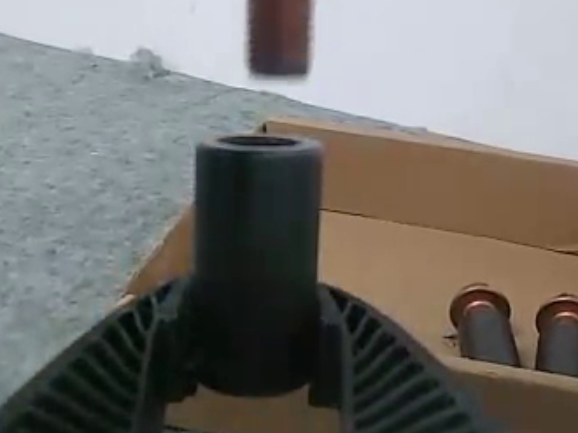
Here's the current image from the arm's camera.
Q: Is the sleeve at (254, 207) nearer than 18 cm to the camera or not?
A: yes
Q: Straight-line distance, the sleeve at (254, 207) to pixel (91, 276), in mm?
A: Straight line: 215 mm.
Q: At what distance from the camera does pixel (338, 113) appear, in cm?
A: Estimated at 51.4 cm.
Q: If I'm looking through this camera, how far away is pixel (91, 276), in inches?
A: It's roughly 12.3 in from the lens.
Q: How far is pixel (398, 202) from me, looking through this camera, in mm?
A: About 370 mm.
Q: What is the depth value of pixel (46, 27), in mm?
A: Somewhere near 583 mm.
